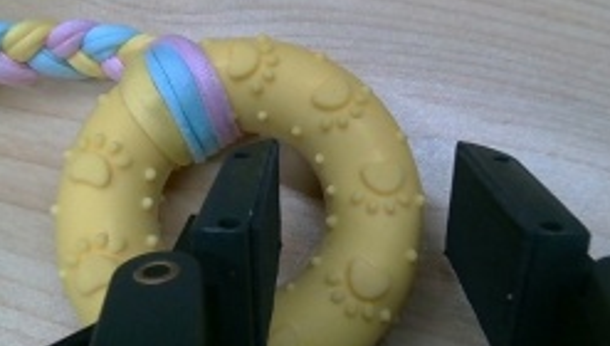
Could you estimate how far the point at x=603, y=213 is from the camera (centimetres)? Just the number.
11.8
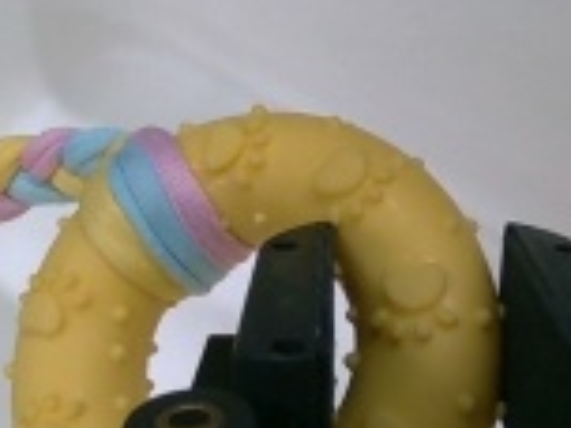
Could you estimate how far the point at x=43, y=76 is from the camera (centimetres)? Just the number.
32.1
